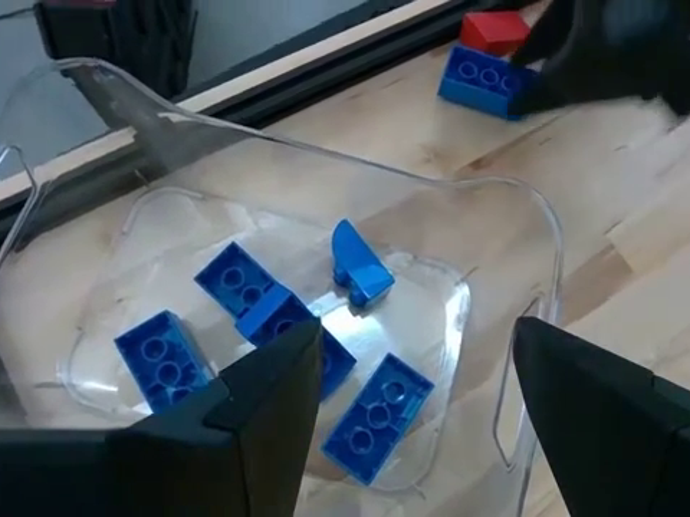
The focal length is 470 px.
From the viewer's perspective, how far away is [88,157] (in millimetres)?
303

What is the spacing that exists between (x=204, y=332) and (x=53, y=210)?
4.83 inches

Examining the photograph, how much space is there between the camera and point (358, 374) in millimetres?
282

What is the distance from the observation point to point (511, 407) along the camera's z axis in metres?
0.279

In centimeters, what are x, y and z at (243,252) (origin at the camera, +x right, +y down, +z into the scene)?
(-5.9, -0.4, 27.6)

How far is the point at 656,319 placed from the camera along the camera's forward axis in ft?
0.976

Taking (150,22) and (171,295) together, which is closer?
(171,295)

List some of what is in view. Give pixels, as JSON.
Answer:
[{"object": "clear container", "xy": [98, 244]}]

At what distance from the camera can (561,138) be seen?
337 millimetres

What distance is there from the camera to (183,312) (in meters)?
0.290

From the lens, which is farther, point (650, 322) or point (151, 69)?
point (151, 69)

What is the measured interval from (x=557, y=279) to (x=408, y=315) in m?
0.105

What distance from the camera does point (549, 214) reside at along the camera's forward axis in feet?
1.041

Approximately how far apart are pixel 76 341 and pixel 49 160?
12.0 cm

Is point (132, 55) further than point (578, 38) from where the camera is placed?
Yes

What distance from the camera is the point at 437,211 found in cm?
31.6

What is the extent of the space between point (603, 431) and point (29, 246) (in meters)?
0.329

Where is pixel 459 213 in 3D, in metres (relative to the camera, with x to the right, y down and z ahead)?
(0.079, -0.031, 0.317)
